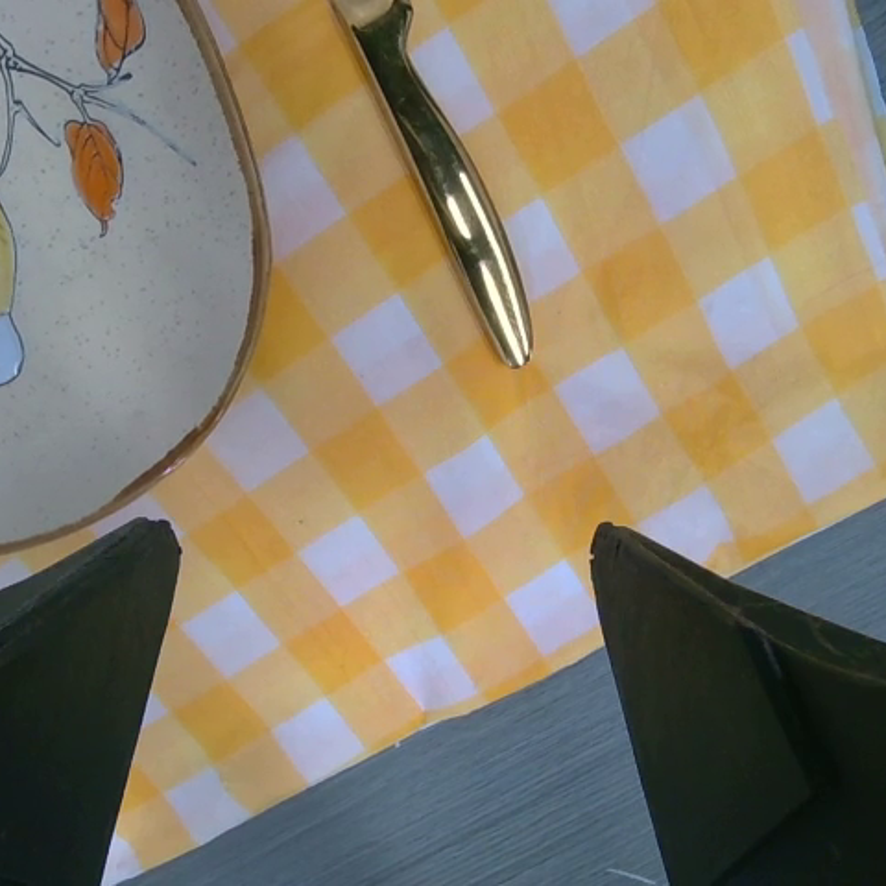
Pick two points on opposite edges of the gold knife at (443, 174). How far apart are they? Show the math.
Real size ≈ 1.6 cm
Edges: (421, 185), (472, 162)
Apparent size = √((472 - 421)² + (185 - 162)²) = 56 px
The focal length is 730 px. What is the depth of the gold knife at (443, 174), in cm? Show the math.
Depth = focal length · real size / apparent size = 730 · 1.6 / 56 = 20.9 cm
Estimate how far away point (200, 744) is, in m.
0.263
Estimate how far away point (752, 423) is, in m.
0.229
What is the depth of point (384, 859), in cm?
29.4
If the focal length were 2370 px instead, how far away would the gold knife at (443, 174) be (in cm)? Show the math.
Depth = focal length · real size / apparent size = 2370 · 1.6 / 56 = 67.7 cm
